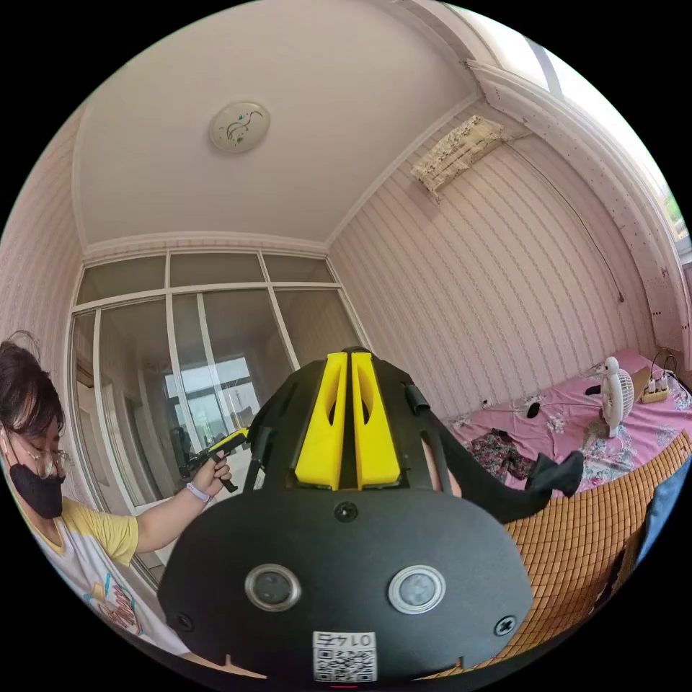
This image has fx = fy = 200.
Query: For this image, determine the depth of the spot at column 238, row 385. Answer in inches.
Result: The spot at column 238, row 385 lies at roughly 51.2 inches from the camera.
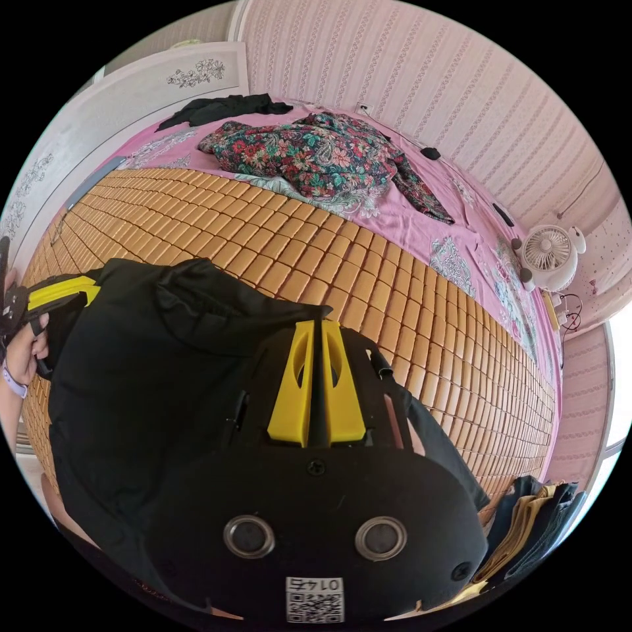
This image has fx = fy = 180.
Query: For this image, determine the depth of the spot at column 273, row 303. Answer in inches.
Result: The spot at column 273, row 303 lies at roughly 6.3 inches from the camera.
